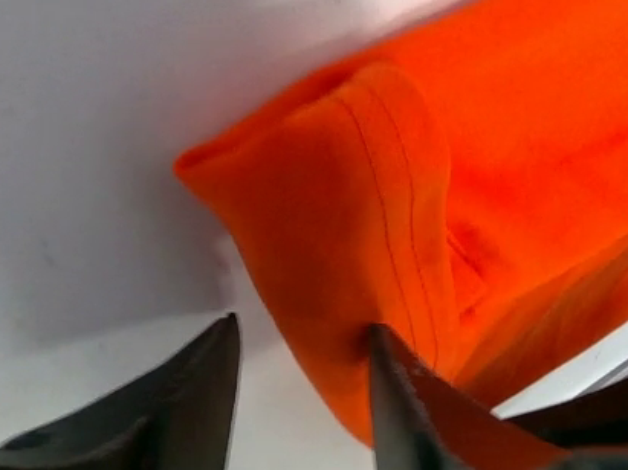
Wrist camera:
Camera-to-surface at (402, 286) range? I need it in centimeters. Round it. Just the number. 15
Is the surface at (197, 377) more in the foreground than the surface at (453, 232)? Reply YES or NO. YES
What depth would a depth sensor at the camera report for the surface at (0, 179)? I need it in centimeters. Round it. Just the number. 11
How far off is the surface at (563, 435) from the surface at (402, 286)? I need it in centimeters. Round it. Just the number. 13
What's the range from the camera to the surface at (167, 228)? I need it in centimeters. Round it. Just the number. 13
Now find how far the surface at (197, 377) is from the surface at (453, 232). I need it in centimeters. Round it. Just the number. 9
